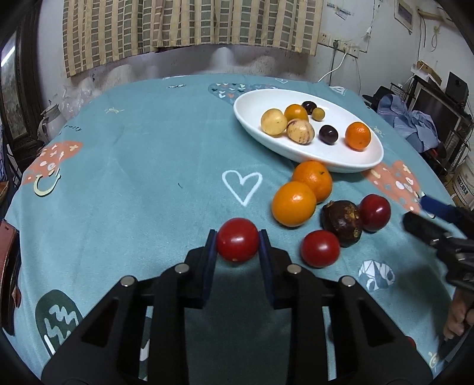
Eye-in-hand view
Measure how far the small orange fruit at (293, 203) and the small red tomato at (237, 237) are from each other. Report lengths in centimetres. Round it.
about 6 centimetres
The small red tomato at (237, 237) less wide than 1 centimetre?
no
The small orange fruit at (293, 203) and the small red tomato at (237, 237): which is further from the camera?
the small orange fruit
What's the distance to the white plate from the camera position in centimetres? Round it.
about 32 centimetres
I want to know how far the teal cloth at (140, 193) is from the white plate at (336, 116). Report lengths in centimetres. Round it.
about 37 centimetres
